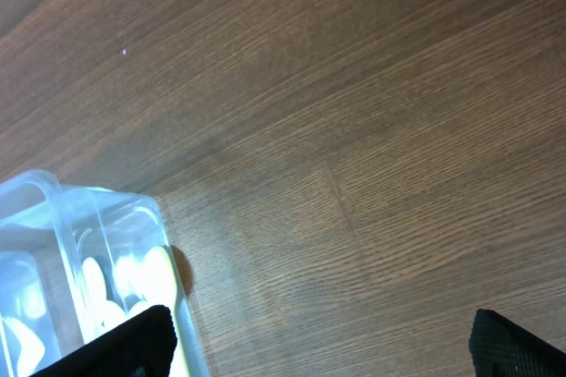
Along the approach axis, how far is the yellow spoon ahead of the jaws (metres)? Round it.
The yellow spoon is 0.17 m ahead.
Do I correct left or right to get aligned with the yellow spoon?
I'm going with left.
